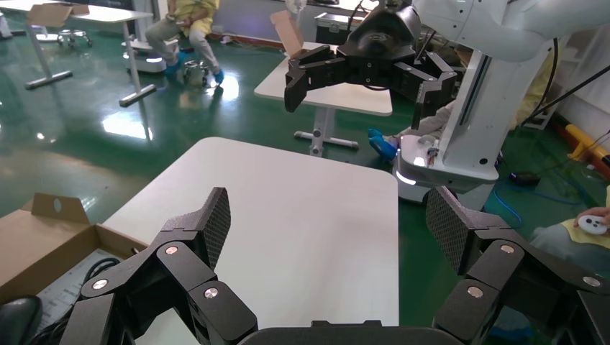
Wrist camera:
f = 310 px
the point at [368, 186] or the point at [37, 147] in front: point at [368, 186]
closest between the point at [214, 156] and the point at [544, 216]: point at [214, 156]
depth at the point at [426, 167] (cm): 190
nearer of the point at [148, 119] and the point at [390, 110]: point at [390, 110]
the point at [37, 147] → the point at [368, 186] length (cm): 258
